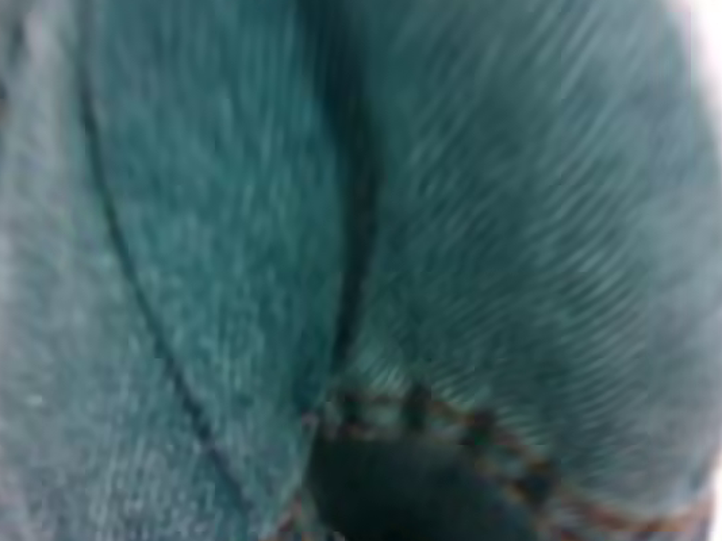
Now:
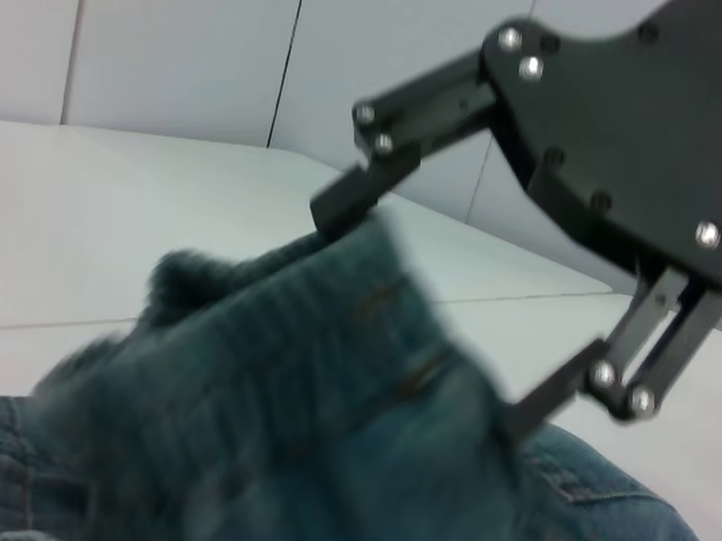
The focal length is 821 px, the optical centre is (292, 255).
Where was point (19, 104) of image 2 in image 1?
out of view
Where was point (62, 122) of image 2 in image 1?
out of view
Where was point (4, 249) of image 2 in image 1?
out of view
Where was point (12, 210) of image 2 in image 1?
out of view
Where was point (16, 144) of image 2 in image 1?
out of view
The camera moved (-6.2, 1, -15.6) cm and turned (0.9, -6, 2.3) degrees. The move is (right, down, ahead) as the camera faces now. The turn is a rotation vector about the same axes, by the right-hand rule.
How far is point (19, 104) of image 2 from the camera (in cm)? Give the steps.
Match in image 1: out of view, so can't triangulate
Depth ≈ 101.9 cm
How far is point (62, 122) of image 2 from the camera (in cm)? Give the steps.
Match in image 1: out of view, so can't triangulate
Depth ≈ 106.6 cm
